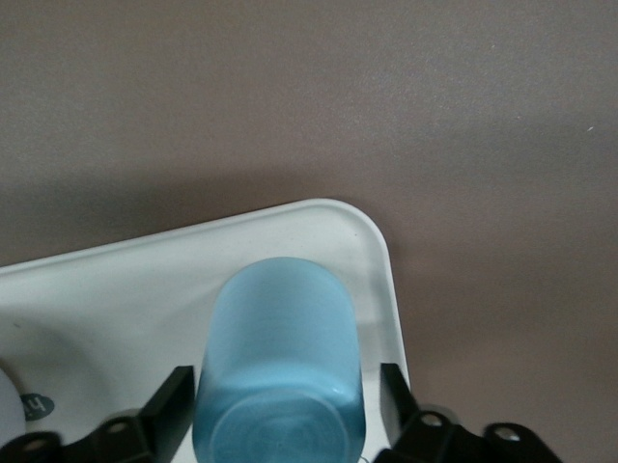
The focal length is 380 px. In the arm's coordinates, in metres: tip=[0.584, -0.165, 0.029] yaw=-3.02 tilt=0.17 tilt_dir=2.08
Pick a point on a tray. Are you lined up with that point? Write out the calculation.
Tray: at (99, 322)
Where the gripper would land: (288, 334)
Error right in the picture: about -0.096 m
Error up in the picture: about 0.013 m
Picture right, in the arm's axes = (cos(yaw), sin(yaw)) = (cos(-3.02), sin(-3.02)) = (-0.993, -0.121)
Picture up, in the arm's axes = (-sin(yaw), cos(yaw)) = (0.121, -0.993)
Move = error right * picture right + error up * picture up = -0.096 * (-0.993, -0.121) + 0.013 * (0.121, -0.993) = (0.097, -0.001) m
New position = tip + move = (0.584, -0.165) + (0.097, -0.001) = (0.681, -0.166) m
Distance to move = sqrt(0.097^2 + (-0.001)^2) = 0.097 m
Lined up (within 0.02 m)? 0.097 >= 0.02, so no
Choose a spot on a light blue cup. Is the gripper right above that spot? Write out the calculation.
Light blue cup: at (280, 393)
Where the gripper would land: (288, 334)
Error right in the picture: about -0.002 m
Error up in the picture: about 0.028 m, ignoring height (the point only appears below the landing spot because of the viewpoint)
Picture right, in the arm's axes = (cos(yaw), sin(yaw)) = (cos(-3.02), sin(-3.02)) = (-0.993, -0.121)
Picture up, in the arm's axes = (-sin(yaw), cos(yaw)) = (0.121, -0.993)
Move = error right * picture right + error up * picture up = -0.002 * (-0.993, -0.121) + 0.028 * (0.121, -0.993) = (0.005, -0.028) m
New position = tip + move = (0.584, -0.165) + (0.005, -0.028) = (0.589, -0.193) m
Distance to move = sqrt(0.005^2 + (-0.028)^2) = 0.028 m
Lined up (within 0.02 m)? 0.028 >= 0.02, so no
